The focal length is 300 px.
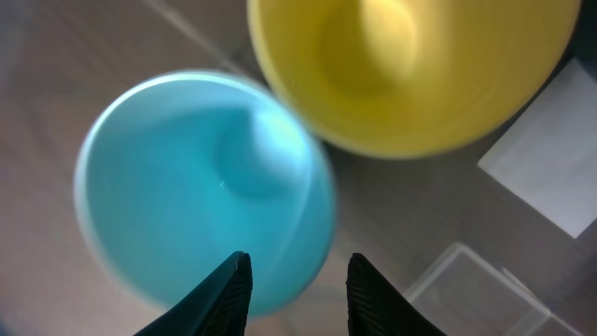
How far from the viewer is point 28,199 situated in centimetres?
19.7

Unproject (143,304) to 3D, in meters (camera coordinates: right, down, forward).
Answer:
(-0.105, 0.095, 0.206)

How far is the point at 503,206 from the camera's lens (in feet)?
0.566

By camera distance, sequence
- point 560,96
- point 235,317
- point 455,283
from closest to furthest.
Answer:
point 235,317 < point 560,96 < point 455,283

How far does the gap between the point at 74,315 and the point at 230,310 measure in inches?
8.01

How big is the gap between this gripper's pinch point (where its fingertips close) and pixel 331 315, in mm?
121

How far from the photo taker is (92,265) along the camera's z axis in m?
0.203

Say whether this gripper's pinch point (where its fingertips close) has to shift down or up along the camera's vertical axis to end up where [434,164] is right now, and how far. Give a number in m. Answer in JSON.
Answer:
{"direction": "up", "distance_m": 0.036}

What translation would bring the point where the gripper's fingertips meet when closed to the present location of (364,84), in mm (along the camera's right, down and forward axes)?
(37, -79, 67)

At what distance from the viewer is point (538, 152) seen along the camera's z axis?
16.4cm

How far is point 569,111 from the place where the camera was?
6.24 inches

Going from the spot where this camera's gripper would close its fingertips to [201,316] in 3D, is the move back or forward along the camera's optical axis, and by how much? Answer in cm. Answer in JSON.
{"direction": "back", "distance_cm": 3.3}

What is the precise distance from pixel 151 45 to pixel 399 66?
0.139 metres

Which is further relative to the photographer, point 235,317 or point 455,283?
point 455,283

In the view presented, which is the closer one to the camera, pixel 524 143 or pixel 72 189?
pixel 524 143

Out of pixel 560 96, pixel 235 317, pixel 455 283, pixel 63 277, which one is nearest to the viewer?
pixel 235 317

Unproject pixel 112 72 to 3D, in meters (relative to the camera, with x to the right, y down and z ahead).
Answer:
(-0.108, -0.055, 0.176)

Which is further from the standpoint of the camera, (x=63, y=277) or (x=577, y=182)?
(x=63, y=277)

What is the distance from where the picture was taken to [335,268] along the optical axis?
0.189m

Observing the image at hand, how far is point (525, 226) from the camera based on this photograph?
174 mm

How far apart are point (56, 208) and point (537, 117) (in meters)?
0.294

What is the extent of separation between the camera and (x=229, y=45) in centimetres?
16.8

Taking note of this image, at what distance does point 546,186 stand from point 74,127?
0.917ft

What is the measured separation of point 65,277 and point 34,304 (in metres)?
0.034

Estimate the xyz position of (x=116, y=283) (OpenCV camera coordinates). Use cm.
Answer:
(-12.2, 7.9, 20.4)

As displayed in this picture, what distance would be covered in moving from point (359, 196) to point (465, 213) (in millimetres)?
62

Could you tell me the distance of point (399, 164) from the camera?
0.173m
